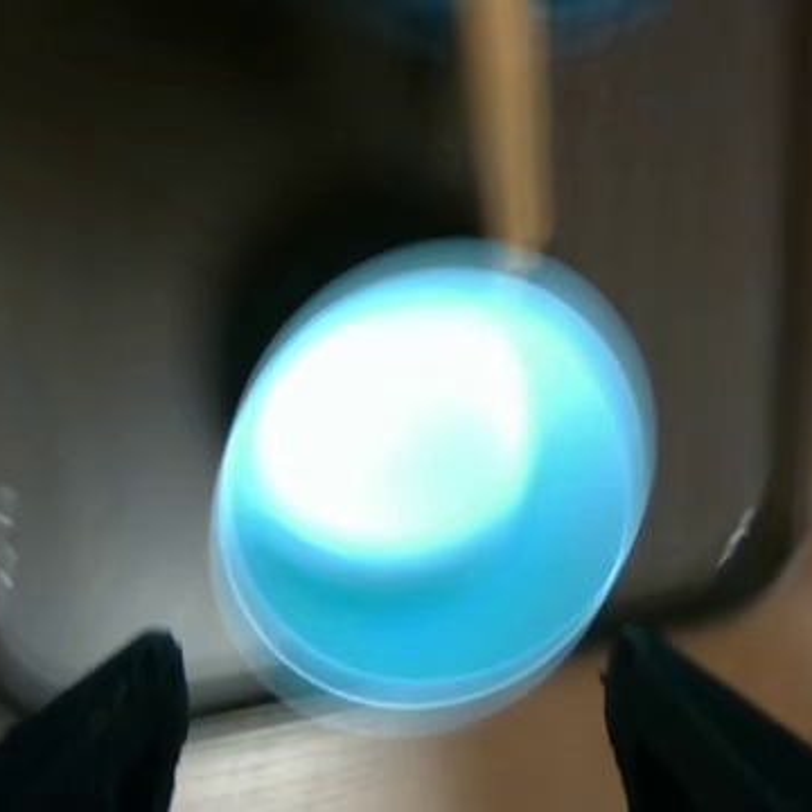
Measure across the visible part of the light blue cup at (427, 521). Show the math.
Real size ~ 14.1 cm
Edges: (396, 708), (474, 239)
Size in pixels = sqrt((474 - 396)**2 + (708 - 239)**2) = 475 px
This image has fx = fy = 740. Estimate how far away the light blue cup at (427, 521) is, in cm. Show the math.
Depth = focal length * real size / size in pixels = 740 * 14.1 / 475 = 22.0 cm
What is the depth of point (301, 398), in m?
0.215
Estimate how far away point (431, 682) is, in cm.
20.5
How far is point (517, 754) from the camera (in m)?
0.276
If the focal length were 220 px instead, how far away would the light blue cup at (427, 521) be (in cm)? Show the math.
Depth = focal length * real size / size in pixels = 220 * 14.1 / 475 = 6.5 cm
